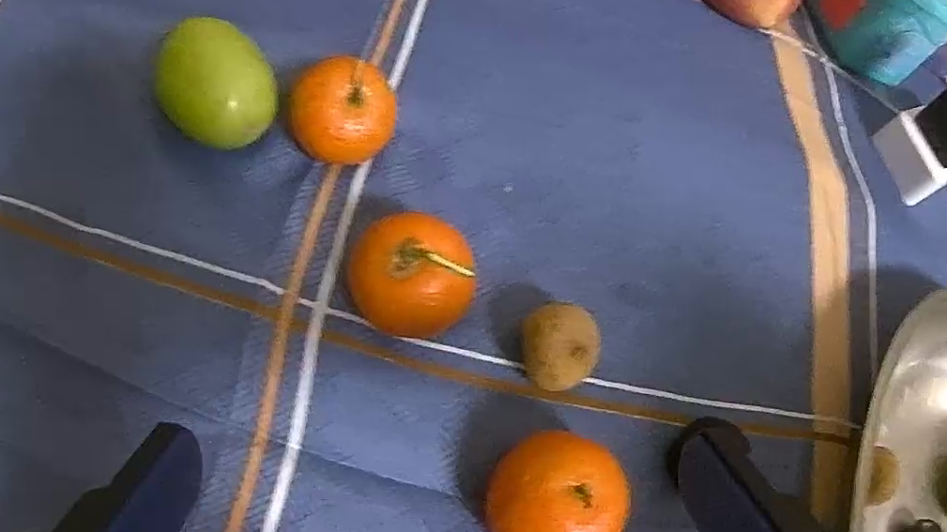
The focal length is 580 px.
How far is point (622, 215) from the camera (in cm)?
20.8
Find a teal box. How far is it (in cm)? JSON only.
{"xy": [880, 3], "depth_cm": 24.6}
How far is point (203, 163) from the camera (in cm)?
18.7
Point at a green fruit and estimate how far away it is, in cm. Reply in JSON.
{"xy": [215, 83], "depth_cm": 17.0}
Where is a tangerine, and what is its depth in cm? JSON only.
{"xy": [557, 502], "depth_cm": 13.6}
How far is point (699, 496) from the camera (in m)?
0.097
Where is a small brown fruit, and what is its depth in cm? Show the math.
Pixel: (559, 347)
Edge pixels: (560, 302), (560, 391)
Span in the image = 391 - 302 = 89 px
True span: about 2.7 cm
Distance from the camera = focal length * true span / span in the image = 580 * 2.7 / 89 = 17.6 cm
